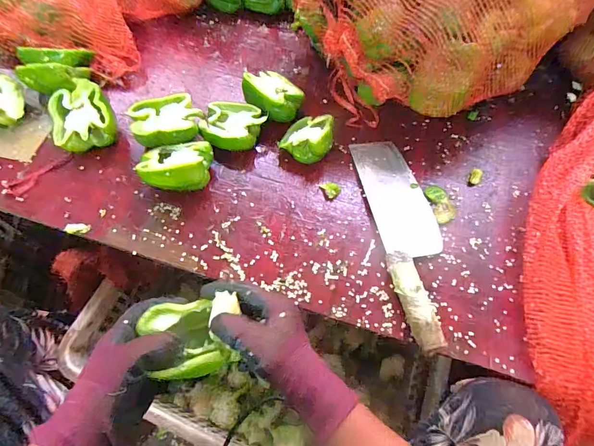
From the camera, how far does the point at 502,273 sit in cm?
49.8

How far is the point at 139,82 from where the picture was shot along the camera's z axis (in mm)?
655

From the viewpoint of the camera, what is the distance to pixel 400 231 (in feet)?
1.669

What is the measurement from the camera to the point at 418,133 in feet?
1.991

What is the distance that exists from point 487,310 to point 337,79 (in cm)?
41.5

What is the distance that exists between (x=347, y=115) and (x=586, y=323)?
1.435 feet

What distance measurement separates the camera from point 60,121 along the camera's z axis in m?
0.535

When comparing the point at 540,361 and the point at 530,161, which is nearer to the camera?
the point at 540,361

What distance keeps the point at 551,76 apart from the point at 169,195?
72.6 cm

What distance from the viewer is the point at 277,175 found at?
1.804 feet

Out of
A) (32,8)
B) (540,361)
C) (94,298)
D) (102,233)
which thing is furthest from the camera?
(32,8)

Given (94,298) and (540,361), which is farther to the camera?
(94,298)

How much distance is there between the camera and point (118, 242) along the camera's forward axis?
0.481 metres

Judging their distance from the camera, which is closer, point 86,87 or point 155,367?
point 155,367

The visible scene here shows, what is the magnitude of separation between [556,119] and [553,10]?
21.7 centimetres

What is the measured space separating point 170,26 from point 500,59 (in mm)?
591

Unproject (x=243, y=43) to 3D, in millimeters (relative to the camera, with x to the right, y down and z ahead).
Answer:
(-104, -350, 704)

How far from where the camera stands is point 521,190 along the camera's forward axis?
1.826ft

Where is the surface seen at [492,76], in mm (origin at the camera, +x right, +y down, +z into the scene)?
(276, -207, 508)

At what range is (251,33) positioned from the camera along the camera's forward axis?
28.31 inches

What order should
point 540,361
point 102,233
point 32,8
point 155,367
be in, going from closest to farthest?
point 155,367 < point 540,361 < point 102,233 < point 32,8

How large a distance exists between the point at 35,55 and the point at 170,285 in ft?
1.400

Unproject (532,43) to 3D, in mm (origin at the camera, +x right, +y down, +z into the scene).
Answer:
(323, -246, 494)
